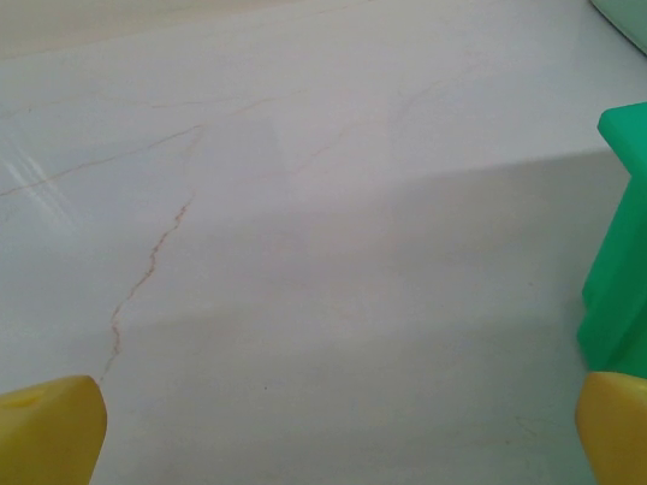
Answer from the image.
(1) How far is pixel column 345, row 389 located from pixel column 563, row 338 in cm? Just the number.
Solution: 7.9
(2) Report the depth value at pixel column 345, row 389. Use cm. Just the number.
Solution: 16.7
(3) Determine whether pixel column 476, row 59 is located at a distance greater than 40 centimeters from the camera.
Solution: no
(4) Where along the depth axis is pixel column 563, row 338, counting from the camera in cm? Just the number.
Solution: 16.6
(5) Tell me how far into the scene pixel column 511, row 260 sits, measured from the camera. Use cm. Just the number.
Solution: 19.0
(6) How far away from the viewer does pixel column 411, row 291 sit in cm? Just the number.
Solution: 18.8
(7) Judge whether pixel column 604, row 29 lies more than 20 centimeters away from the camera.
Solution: yes
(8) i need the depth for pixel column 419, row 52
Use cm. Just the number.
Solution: 30.2
